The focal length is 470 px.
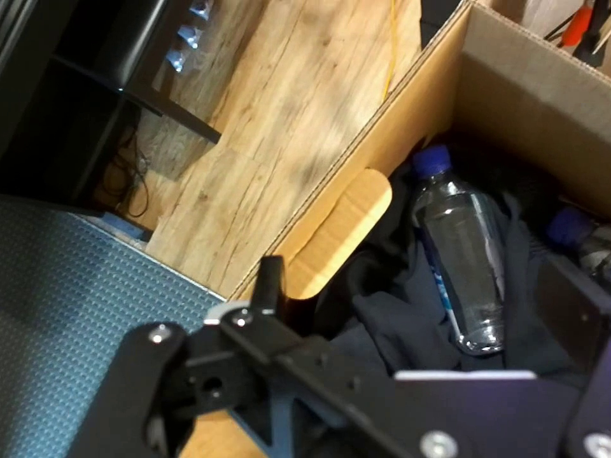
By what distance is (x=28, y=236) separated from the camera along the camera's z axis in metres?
1.697

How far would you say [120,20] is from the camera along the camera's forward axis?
1.100 meters

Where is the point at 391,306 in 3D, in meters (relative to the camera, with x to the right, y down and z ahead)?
(0.065, 0.060, 0.354)

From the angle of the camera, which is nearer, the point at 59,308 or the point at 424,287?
the point at 424,287

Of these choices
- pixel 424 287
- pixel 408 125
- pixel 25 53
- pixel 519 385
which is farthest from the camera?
pixel 25 53

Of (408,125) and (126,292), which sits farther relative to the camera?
(126,292)

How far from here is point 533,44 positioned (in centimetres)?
25.2

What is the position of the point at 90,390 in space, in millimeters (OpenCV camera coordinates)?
(-713, 535, 1582)

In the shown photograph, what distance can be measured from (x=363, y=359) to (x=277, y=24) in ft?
4.778

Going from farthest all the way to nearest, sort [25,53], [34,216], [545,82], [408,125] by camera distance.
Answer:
[34,216] > [25,53] > [408,125] > [545,82]

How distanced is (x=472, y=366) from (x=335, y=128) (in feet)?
3.821

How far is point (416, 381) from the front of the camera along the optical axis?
9.7 cm

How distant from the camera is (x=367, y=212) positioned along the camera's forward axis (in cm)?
31.2

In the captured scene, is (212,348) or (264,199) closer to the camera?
(212,348)

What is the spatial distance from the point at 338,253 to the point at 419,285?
0.295 ft

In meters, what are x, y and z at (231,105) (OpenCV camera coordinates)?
(-0.246, -0.411, 1.570)

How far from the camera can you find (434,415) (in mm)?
75

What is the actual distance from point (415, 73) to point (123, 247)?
59.33 inches

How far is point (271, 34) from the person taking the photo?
61.54 inches

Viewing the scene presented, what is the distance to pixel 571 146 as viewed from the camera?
1.063 feet

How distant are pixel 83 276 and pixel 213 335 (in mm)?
1688

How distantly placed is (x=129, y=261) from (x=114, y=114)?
1.599 feet

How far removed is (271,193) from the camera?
4.933ft
